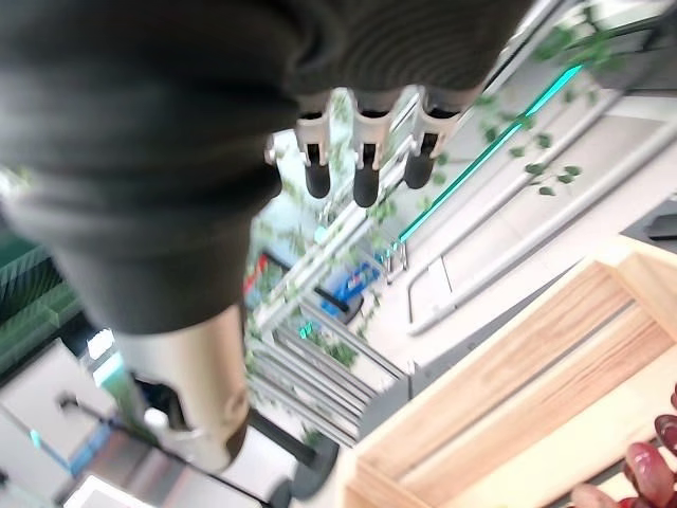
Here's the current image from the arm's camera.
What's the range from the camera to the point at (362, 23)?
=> approximately 6.1 centimetres
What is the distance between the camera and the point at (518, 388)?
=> approximately 34.6 centimetres
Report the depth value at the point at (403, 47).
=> approximately 6.7 centimetres
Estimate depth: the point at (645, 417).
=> approximately 28.9 centimetres
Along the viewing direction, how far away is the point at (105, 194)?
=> approximately 7.0 centimetres
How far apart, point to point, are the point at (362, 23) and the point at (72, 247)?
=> approximately 7.9 centimetres
